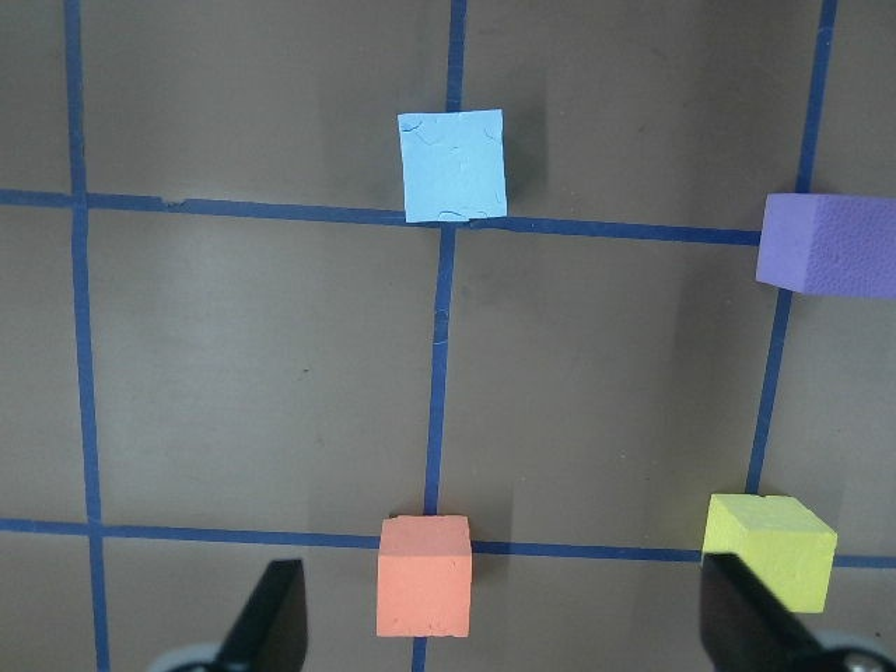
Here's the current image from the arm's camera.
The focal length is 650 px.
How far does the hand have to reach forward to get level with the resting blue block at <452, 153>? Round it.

0.23 meters or so.

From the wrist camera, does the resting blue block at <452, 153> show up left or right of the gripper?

Should be left.

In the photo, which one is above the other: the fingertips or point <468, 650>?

The fingertips appear above point <468, 650> in the photo.

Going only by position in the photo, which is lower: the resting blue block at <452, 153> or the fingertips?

In the photo, the fingertips appear lower than the resting blue block at <452, 153>.

